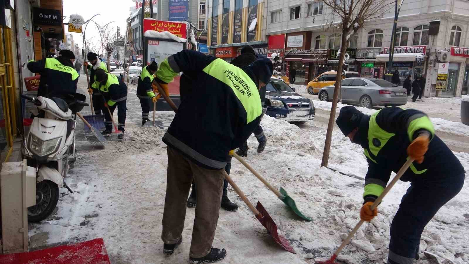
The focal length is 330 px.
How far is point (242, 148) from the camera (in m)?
6.320
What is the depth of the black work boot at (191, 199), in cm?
399.8
